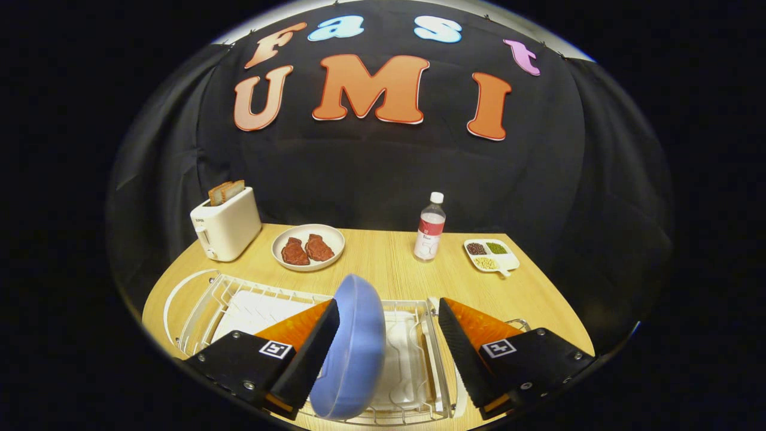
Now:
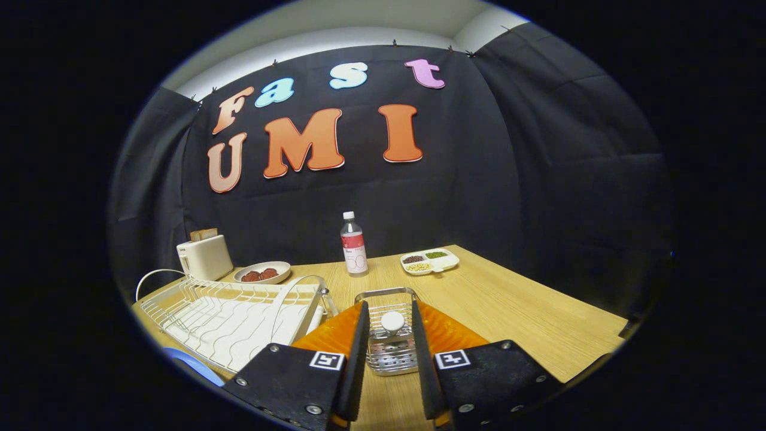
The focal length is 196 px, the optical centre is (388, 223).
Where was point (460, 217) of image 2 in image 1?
[516, 207]
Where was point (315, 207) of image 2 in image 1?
[375, 165]
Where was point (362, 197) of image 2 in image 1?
[431, 162]
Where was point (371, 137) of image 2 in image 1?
[457, 102]
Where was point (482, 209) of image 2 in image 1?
[537, 206]
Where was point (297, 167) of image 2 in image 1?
[360, 113]
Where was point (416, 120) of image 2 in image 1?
[508, 100]
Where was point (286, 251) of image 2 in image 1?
[329, 207]
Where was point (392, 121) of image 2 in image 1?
[484, 91]
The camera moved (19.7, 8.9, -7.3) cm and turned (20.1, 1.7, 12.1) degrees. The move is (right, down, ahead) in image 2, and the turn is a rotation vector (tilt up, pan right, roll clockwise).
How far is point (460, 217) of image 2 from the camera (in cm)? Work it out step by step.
In image 1: (516, 207)
Lens distortion: too large to triangulate
Depth ≈ 75.3 cm
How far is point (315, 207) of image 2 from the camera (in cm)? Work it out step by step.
In image 1: (375, 165)
Lens distortion: too large to triangulate
Depth ≈ 70.5 cm
